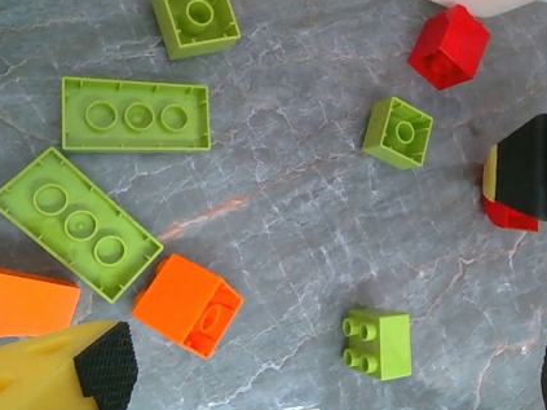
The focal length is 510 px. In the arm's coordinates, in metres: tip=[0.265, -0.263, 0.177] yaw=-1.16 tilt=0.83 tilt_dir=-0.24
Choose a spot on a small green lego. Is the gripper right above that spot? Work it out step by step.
Small green lego: at (376, 343)
Spot straight below the gripper: (152, 293)
Offset right in the image ≈ 0.108 m
Offset up in the image ≈ -0.028 m
Image right, in the arm's axes = (cos(yaw), sin(yaw)) = (cos(-1.16), sin(-1.16)) = (0.399, -0.917)
Image up, in the arm's axes = (-sin(yaw), cos(yaw)) = (0.917, 0.399)
Move = offset right * image right + offset up * image up = 0.108 * (0.399, -0.917) + (-0.028) * (0.917, 0.399) = (0.017, -0.110) m
Target = tip + move = (0.265, -0.263) + (0.017, -0.110) = (0.282, -0.373) m
Distance to move = sqrt(0.017^2 + (-0.110)^2) = 0.111 m
Lined up (within 0.02 m)? 0.111 >= 0.02, so no
